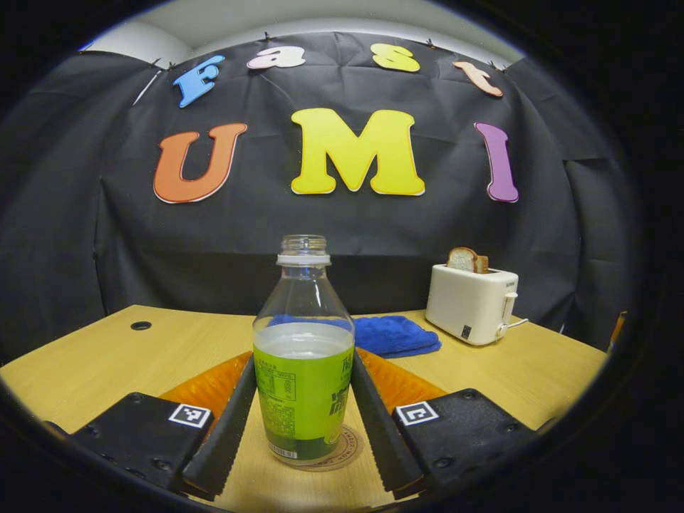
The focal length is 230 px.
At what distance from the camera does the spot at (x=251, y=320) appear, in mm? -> 464
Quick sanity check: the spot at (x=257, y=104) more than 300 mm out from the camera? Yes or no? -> Yes
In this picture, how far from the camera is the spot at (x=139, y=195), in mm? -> 437
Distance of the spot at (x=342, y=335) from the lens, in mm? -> 112
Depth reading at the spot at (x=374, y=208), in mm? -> 503
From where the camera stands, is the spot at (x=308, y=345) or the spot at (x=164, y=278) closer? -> spot at (x=308, y=345)
